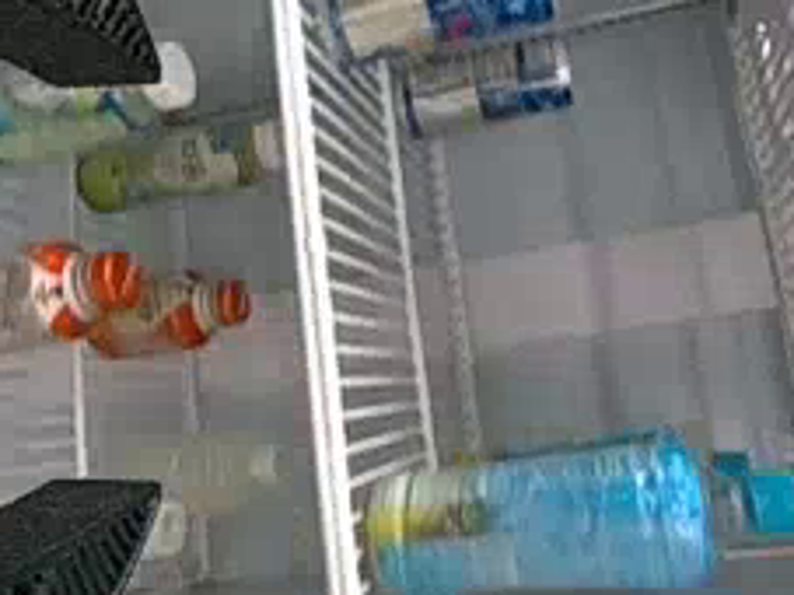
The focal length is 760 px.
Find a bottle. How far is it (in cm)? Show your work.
Pixel: (5, 302)
Edge pixels: (23, 253), (40, 346)
Size in pixels = sqrt((40 - 23)**2 + (346 - 253)**2) = 95 px
Actual size ~ 5.8 cm
Distance = focal length * actual size / size in pixels = 760 * 5.8 / 95 = 46.4 cm
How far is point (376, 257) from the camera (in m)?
0.522
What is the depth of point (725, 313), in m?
0.643
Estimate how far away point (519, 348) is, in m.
0.692
